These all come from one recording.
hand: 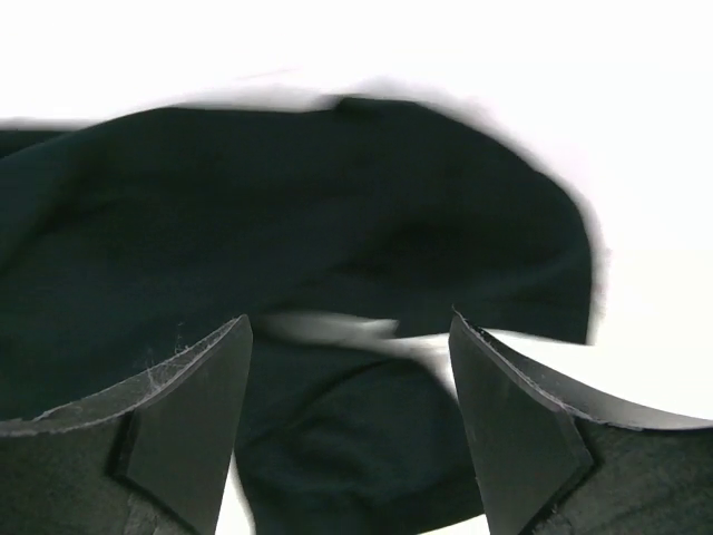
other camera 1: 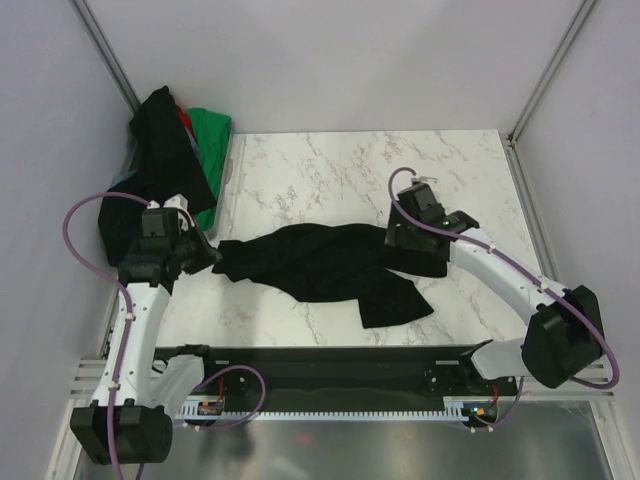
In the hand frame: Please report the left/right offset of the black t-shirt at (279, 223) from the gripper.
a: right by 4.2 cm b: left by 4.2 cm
b: left by 4.2 cm
